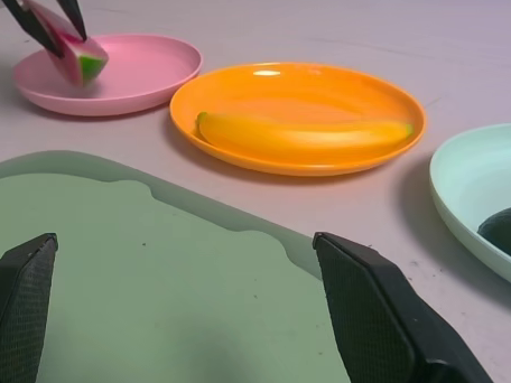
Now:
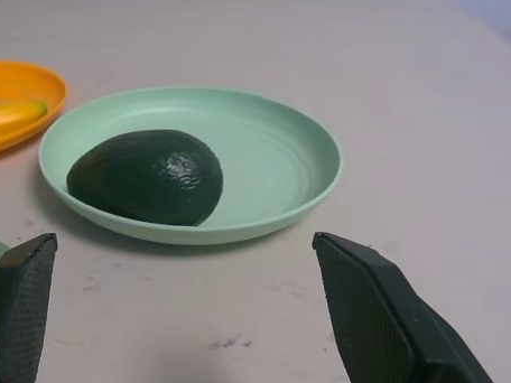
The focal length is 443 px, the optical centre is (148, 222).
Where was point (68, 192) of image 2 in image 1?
[481, 237]
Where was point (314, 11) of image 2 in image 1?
out of view
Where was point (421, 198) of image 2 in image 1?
out of view
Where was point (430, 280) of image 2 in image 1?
out of view
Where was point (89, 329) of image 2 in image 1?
out of view
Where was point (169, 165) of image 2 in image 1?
out of view
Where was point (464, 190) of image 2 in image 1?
out of view
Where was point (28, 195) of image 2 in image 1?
[401, 224]
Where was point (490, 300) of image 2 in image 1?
out of view
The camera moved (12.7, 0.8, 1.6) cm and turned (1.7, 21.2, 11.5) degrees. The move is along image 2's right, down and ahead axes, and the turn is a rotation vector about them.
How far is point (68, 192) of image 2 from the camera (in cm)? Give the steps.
Match in image 1: (481, 237)
Lens distortion: too large to triangulate
Depth by eye ≈ 26.0 cm
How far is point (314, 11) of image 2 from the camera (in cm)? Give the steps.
Match in image 1: out of view, so can't triangulate
Depth by eye ≈ 64.0 cm
